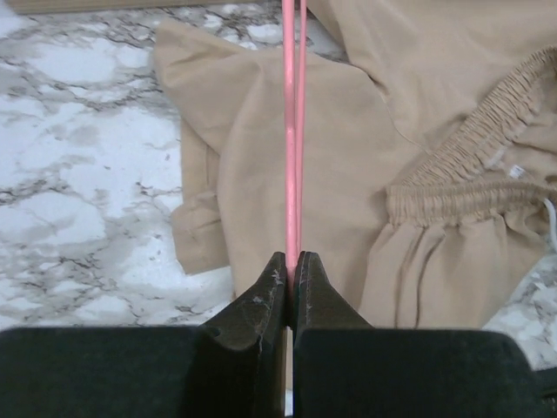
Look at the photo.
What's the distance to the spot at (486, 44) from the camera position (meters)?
roughly 0.388 m
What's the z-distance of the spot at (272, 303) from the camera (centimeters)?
roughly 9.3 cm
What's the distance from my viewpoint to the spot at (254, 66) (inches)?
roughly 12.4 in
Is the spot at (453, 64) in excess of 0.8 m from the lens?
nope
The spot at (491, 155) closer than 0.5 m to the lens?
yep
